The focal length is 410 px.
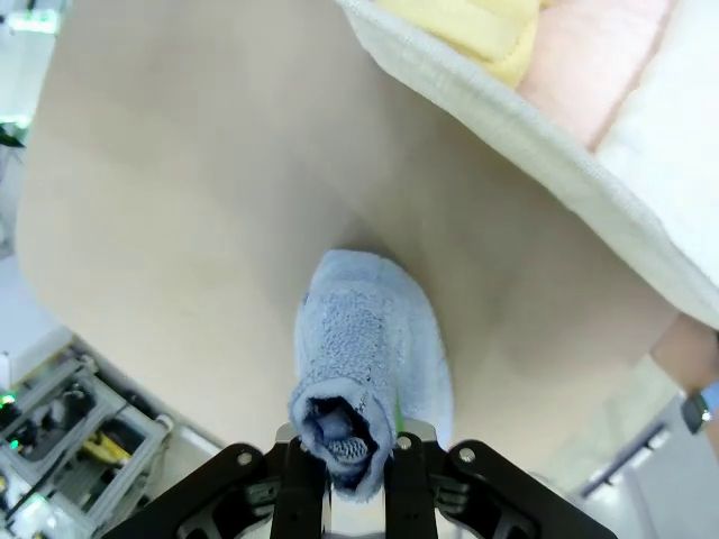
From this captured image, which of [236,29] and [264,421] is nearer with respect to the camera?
[236,29]

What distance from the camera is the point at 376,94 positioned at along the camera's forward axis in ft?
0.804

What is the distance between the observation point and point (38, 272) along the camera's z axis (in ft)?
1.184

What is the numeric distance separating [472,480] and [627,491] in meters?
1.764

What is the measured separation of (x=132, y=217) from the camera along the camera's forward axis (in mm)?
311

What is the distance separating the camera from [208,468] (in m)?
0.095

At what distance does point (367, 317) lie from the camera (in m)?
0.136

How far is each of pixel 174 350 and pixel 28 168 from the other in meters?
0.257

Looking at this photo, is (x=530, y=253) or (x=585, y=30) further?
(x=530, y=253)

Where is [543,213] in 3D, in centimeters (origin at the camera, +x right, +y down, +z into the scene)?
(12.3, -4.3, 25.4)

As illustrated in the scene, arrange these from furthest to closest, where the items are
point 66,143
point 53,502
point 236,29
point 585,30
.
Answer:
point 53,502, point 66,143, point 236,29, point 585,30

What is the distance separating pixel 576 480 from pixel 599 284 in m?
1.596

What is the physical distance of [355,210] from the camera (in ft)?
0.905

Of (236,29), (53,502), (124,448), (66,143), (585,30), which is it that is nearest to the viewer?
(585,30)

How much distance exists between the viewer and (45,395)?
1387 mm

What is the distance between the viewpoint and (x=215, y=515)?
8.6 cm

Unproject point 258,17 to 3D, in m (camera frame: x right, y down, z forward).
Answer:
(-0.071, -0.181, 0.237)

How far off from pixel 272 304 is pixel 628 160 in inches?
10.32

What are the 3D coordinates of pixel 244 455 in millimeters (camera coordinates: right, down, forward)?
(-32, 49, 102)

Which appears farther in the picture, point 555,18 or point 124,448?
point 124,448

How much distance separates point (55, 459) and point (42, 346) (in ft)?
1.688

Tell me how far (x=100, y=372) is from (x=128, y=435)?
0.342 m

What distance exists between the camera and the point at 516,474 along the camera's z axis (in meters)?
0.091
